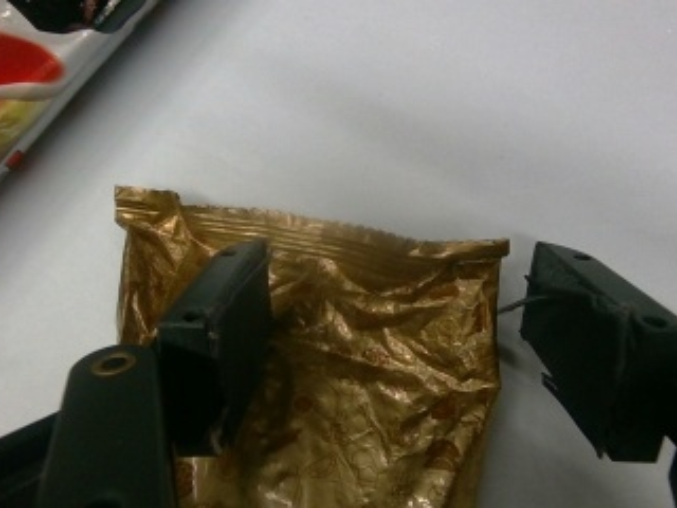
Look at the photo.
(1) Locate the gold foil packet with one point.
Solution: [328, 350]
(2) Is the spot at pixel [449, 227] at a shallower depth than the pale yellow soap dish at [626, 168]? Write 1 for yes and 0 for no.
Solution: pale yellow soap dish not found
